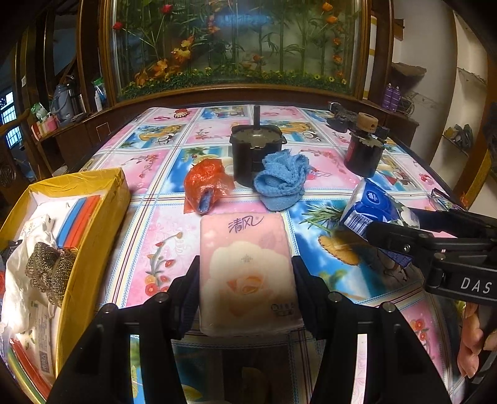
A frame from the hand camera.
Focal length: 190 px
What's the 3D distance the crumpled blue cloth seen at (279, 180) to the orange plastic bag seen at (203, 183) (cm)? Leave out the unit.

7.5

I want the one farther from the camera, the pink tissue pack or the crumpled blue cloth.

crumpled blue cloth

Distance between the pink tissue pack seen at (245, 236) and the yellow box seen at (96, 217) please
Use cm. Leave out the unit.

13.9

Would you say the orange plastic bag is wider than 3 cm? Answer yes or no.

Yes

